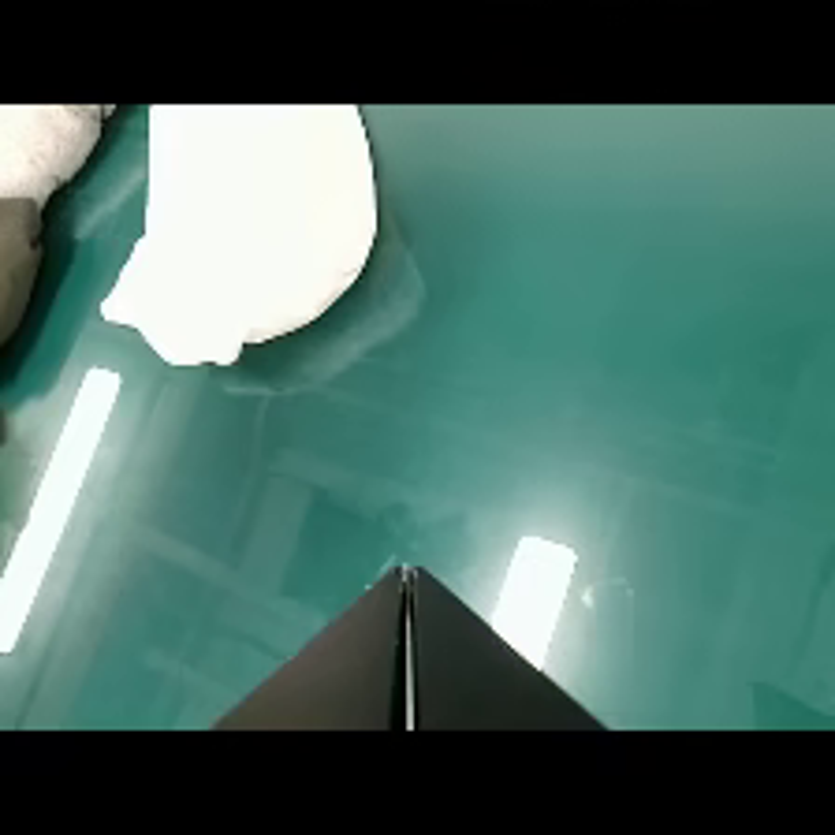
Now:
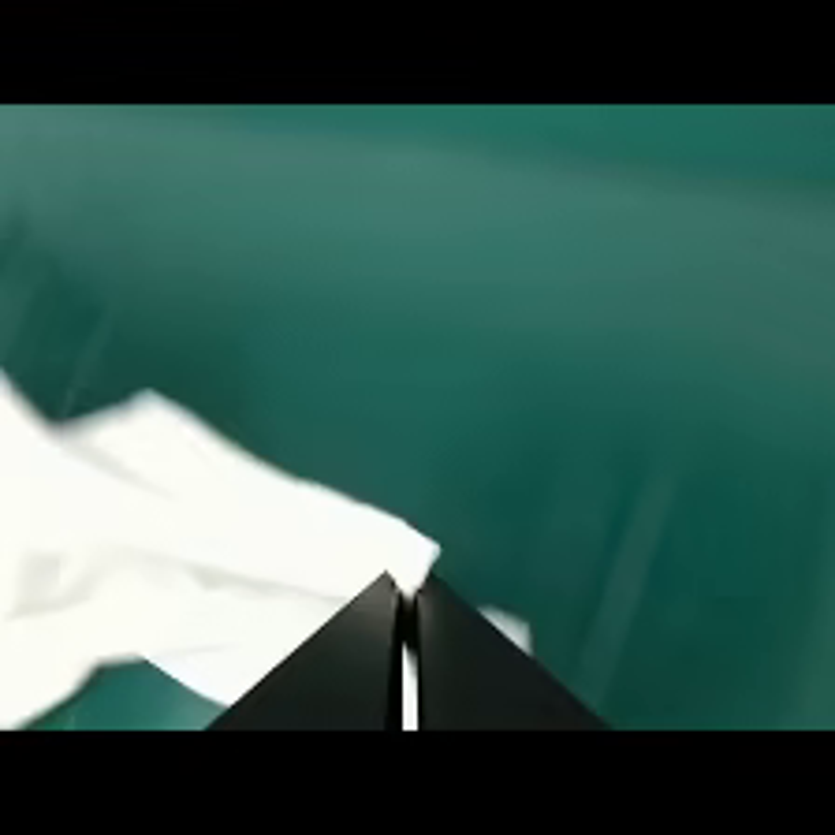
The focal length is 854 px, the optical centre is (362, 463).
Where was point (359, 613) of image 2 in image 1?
on the gripper
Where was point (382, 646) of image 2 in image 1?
on the gripper
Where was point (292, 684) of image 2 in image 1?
on the gripper
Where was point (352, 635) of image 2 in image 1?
on the gripper
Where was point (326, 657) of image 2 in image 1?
on the gripper
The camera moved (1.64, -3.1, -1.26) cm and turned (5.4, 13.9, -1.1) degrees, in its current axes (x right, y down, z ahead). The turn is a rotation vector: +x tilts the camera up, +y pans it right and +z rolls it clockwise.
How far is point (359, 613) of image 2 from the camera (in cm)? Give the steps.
Same point in image 1: it moves with the camera, so can't triangulate
Depth by eye: about 14.1 cm
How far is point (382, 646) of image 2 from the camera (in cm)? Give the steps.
Same point in image 1: it moves with the camera, so can't triangulate
Depth by eye: about 12.9 cm
